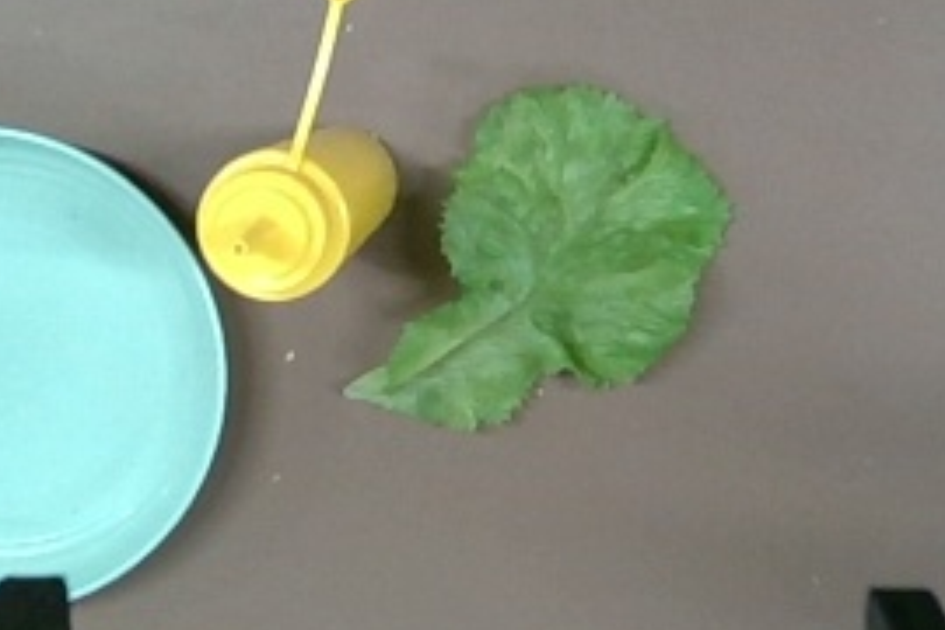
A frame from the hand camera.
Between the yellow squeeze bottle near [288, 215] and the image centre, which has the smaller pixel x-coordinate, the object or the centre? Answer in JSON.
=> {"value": "the object"}
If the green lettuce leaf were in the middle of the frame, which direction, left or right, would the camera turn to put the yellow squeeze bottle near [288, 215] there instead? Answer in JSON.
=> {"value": "left"}
